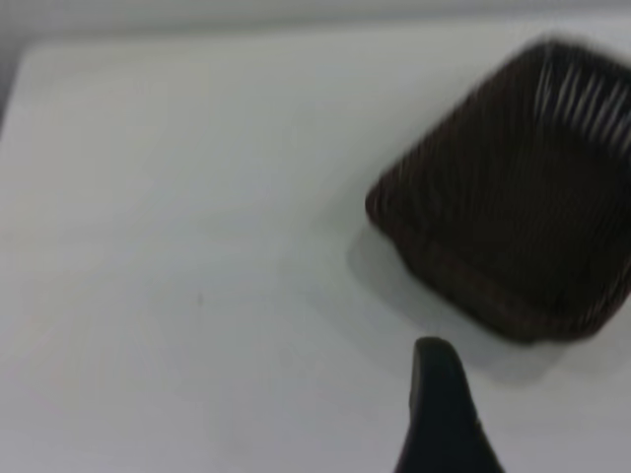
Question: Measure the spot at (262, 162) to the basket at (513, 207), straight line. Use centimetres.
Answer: 24.5 cm

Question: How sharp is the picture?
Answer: It is rather blurry, with soft edges throughout.

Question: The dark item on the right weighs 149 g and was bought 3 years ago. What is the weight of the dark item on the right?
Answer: 149 g

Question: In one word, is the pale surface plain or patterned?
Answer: Plain

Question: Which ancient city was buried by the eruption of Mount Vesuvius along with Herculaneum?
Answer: Pompeii

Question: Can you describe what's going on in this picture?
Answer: A dark, open basket with slatted sides sits on a pale, mostly bare surface, and its right side runs out of the frame. A black finger, probably part of the gripper, pokes up from the bottom edge.

